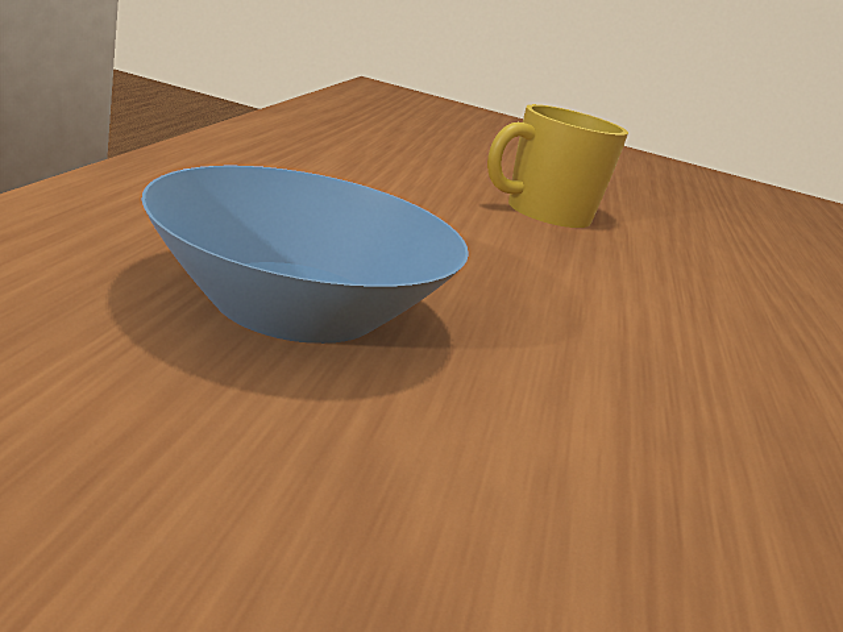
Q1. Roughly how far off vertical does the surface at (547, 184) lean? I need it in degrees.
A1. 5

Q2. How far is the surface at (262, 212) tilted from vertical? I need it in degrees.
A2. 39

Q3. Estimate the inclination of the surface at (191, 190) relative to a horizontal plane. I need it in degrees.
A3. 56

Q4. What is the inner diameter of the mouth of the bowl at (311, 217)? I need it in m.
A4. 0.141

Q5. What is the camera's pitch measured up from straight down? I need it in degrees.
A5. 67

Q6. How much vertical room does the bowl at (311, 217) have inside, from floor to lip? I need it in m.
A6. 0.039

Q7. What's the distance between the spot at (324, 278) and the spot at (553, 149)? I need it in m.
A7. 0.244

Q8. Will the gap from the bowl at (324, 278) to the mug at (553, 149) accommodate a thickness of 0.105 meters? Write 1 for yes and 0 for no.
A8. 1

